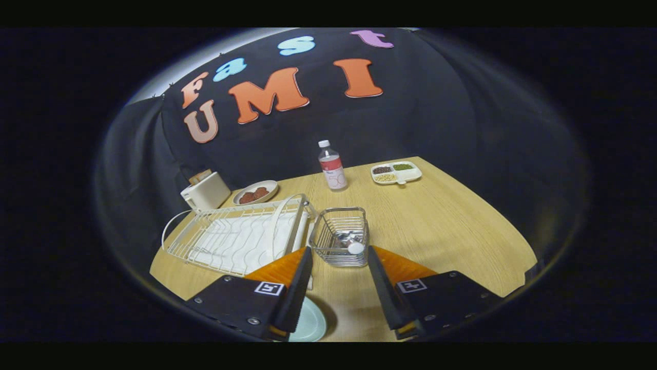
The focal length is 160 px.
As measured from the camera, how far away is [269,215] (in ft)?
1.553

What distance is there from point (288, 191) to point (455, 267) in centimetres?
59.8

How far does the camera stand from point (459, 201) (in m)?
0.318

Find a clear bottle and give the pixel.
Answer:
[331, 166]

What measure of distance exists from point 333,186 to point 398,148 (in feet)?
1.392

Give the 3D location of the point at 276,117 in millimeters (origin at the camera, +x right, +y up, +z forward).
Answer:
(-246, 389, 615)

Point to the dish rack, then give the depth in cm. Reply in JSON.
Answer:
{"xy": [241, 237], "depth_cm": 40.3}

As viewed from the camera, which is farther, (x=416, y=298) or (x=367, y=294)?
(x=367, y=294)

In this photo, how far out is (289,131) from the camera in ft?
2.137

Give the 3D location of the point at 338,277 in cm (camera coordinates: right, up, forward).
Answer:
(1.4, -12.9, 24.9)

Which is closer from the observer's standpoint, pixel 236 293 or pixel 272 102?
pixel 236 293

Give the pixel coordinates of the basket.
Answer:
(342, 237)

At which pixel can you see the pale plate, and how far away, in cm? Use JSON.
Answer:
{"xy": [310, 324], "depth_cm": 17.4}

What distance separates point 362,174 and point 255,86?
0.646 metres

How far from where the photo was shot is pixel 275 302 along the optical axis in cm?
6.4

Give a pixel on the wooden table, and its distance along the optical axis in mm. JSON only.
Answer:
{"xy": [437, 231], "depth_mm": 273}

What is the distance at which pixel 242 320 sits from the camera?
47 mm

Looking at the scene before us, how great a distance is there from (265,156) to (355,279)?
69.9cm

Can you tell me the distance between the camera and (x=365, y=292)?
0.214m

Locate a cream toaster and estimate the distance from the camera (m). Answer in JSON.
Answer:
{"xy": [206, 191], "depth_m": 0.552}

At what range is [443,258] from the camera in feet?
0.706

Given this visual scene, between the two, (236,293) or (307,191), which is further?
(307,191)

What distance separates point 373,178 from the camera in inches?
21.30
